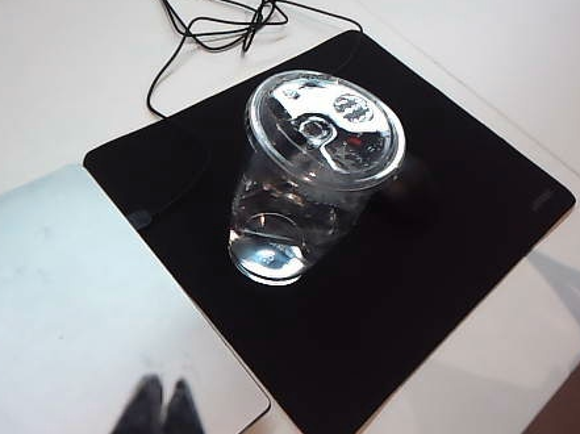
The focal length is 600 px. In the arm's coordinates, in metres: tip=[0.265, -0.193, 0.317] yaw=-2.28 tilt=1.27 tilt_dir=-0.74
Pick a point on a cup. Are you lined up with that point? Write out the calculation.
Cup: pixel (325, 141)
Going straight down, the gripper lands: below the picture
Gap right in the picture ≈ 0.084 m
Gap up in the picture ≈ 0.211 m
Picture right, in the arm's axes = (cos(yaw), sin(yaw)) = (cos(-2.28), sin(-2.28)) = (-0.651, -0.759)
Picture up, in the arm's axes = (-sin(yaw), cos(yaw)) = (0.759, -0.651)
Move = gap right * picture right + gap up * picture up = 0.084 * (-0.651, -0.759) + 0.211 * (0.759, -0.651) = (0.105, -0.201) m
Target = tip + move = (0.265, -0.193) + (0.105, -0.201) = (0.370, -0.394) m
Length of the move = sqrt(0.105^2 + (-0.201)^2) = 0.227 m
Lined up (within 0.02 m)? 0.227 >= 0.02, so no
